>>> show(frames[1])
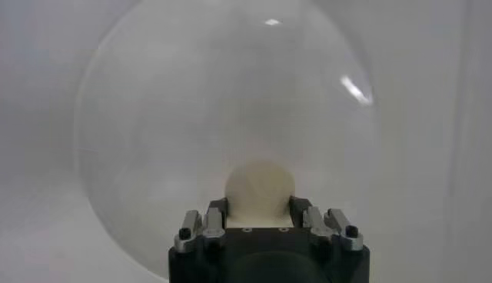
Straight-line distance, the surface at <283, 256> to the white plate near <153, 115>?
18.3 cm
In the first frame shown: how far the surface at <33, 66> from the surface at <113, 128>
8.7 cm
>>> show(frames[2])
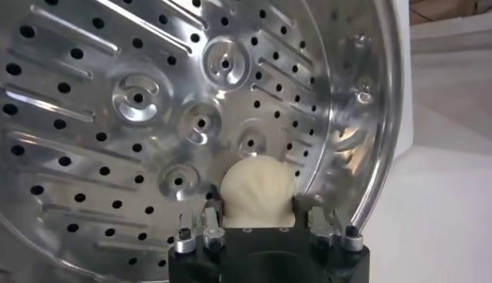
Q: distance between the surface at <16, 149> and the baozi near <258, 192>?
17.1 cm
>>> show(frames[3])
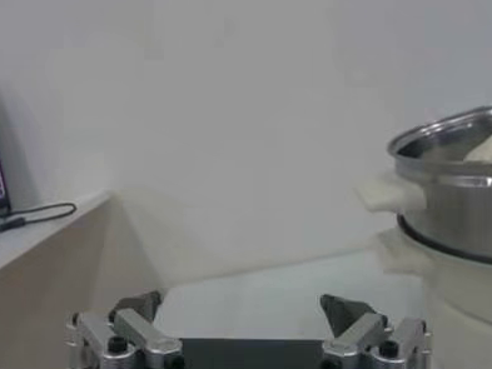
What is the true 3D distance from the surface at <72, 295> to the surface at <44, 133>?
32.2 cm
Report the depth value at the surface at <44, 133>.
72.9 cm
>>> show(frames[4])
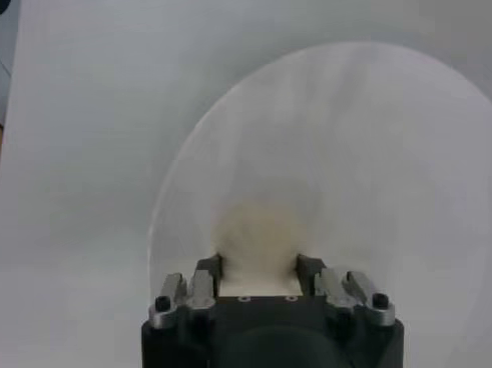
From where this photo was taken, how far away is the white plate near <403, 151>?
26.2 cm
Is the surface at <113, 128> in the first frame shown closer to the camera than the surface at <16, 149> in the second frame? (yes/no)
no
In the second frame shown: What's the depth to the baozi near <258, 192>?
22.5 cm
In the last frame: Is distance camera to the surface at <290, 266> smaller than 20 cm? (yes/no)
no
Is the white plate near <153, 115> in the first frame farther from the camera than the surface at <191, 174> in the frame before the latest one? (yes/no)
no
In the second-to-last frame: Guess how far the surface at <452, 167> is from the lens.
28.5 cm
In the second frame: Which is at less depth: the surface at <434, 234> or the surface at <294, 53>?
the surface at <294, 53>
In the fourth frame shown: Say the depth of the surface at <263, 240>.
26.2 cm
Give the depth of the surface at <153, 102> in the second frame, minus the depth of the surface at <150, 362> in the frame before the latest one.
3.5 cm
